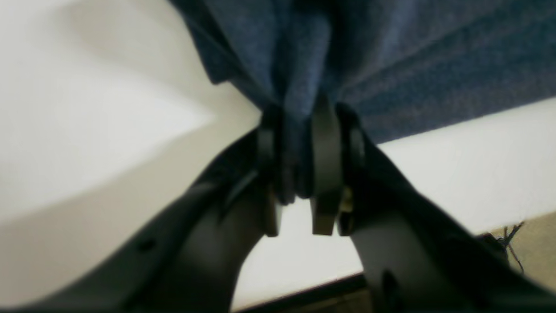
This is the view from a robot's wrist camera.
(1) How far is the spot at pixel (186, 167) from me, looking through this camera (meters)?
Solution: 0.133
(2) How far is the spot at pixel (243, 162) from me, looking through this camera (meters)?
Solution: 0.088
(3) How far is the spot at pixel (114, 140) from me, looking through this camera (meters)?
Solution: 0.133
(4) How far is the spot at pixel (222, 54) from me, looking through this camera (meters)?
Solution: 0.109
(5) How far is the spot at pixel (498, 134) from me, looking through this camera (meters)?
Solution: 0.113
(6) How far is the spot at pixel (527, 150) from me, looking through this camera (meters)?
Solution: 0.114
